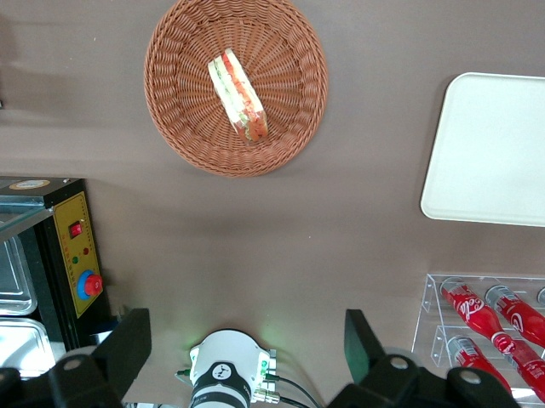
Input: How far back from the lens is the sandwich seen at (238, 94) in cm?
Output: 48.6 cm.
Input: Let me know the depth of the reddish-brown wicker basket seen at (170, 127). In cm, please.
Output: 56.5 cm.
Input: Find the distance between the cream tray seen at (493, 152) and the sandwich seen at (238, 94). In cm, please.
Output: 46.6 cm.
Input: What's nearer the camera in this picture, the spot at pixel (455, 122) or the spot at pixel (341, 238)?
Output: The spot at pixel (455, 122).
